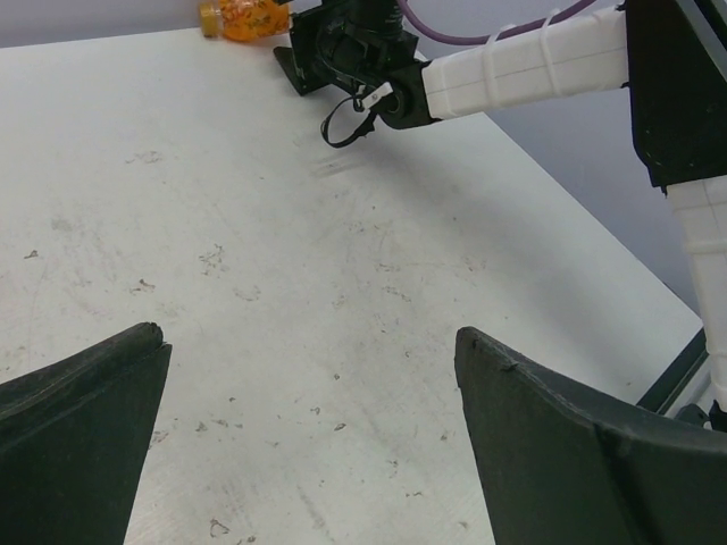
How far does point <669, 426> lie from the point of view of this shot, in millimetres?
80 millimetres

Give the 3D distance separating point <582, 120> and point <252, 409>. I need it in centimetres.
62.0 centimetres

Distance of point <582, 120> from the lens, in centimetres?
73.0 centimetres

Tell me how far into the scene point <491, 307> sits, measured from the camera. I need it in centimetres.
54.7 centimetres

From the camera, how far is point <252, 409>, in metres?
0.390 metres

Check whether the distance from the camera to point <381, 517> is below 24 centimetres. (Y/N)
N

